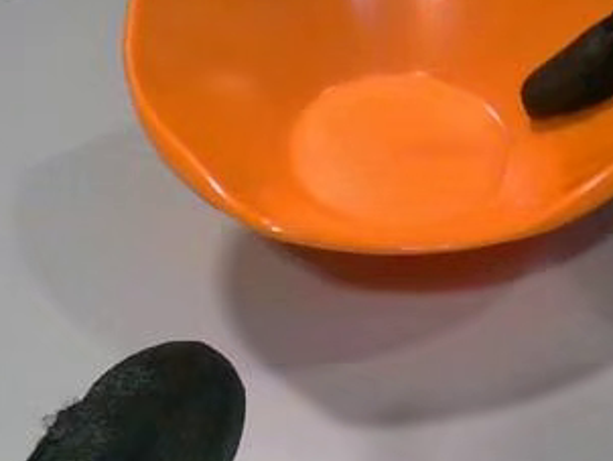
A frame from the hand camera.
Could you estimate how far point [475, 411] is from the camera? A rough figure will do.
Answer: 25 centimetres.
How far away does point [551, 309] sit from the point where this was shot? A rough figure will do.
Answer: Estimated at 28 centimetres.
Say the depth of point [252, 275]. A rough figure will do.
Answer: Estimated at 32 centimetres.
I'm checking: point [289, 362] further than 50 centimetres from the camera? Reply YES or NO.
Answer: NO
